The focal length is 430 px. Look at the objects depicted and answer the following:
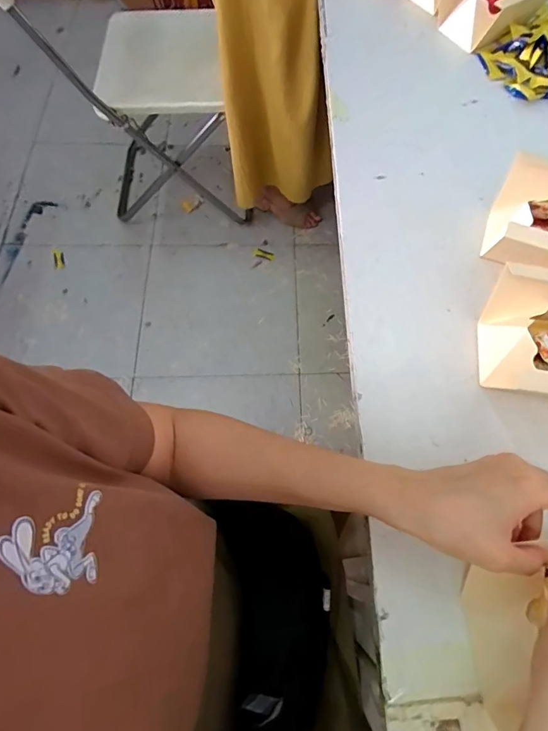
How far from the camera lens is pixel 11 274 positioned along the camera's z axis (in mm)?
1312

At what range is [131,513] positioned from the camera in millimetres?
293

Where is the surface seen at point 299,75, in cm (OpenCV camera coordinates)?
(6.5, -66.6, 98.5)

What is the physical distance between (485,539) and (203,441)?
22.6 centimetres

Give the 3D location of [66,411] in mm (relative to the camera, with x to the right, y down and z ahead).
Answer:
(-128, 29, 286)

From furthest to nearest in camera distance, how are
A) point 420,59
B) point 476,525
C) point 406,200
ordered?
1. point 420,59
2. point 406,200
3. point 476,525

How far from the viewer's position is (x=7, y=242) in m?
1.354

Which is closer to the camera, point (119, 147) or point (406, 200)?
point (406, 200)

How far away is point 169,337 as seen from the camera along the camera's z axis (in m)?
1.288

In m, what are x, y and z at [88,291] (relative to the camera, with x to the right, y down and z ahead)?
(-0.534, -0.219, 1.324)

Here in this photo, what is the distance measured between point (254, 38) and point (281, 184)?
0.357 m

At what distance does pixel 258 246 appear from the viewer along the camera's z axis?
135.1cm

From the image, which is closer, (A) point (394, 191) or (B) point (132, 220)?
(A) point (394, 191)

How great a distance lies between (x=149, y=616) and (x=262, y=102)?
1.106 m

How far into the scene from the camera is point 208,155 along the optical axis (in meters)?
1.480

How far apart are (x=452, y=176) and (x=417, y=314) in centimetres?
21.2

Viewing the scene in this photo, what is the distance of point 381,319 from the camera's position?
0.454 meters

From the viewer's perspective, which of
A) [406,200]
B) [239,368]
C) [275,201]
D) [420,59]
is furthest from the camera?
[275,201]

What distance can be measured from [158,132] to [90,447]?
153.5 cm

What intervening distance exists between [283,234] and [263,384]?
498 mm

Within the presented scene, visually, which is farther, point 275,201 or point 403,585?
point 275,201

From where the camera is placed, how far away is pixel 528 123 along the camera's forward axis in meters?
0.570

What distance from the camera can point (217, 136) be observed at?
1.426 meters
